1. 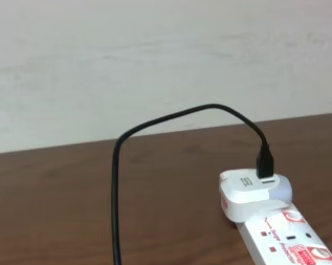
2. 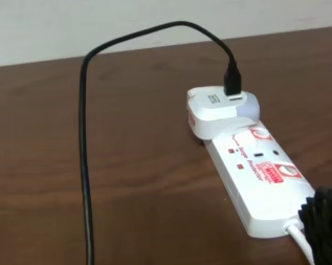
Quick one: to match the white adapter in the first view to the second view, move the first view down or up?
up

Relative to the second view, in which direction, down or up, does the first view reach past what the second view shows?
up

